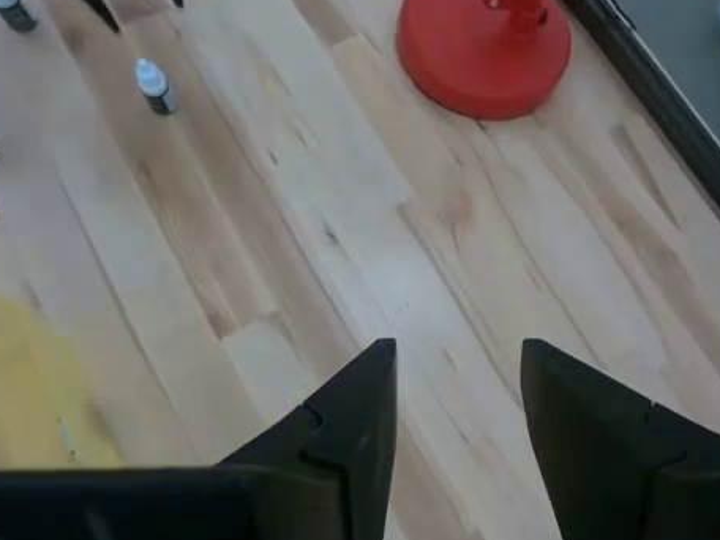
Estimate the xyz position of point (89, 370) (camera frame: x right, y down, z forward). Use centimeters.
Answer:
(-17.3, 6.4, 34.7)

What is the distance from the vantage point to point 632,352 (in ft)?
1.21

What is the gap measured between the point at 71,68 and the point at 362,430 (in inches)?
17.27

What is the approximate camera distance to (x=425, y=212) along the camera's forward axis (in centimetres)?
39.0

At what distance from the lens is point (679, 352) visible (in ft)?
1.21

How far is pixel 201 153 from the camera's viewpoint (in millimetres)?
393

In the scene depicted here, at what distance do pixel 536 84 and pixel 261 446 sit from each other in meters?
0.41

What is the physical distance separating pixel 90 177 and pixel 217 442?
207mm

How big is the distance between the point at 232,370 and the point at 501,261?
0.21m

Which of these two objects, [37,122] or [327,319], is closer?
[327,319]

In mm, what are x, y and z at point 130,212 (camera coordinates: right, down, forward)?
(-160, -41, 378)

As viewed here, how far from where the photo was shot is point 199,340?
35.5cm

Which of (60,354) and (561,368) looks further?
(60,354)

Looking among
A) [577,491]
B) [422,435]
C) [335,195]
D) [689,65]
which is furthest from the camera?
[689,65]

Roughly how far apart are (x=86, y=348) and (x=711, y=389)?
44.5 cm

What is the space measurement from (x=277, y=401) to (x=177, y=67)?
268 mm

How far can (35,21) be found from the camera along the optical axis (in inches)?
16.36

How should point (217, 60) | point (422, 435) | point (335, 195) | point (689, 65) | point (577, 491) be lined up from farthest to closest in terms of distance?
point (689, 65) > point (217, 60) > point (335, 195) > point (422, 435) > point (577, 491)

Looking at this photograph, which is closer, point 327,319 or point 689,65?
point 327,319

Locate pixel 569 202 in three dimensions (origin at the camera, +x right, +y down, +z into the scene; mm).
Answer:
(169, -54, 399)

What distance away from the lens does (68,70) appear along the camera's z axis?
0.41m

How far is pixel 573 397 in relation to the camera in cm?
7.5

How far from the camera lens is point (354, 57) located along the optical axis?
1.398ft
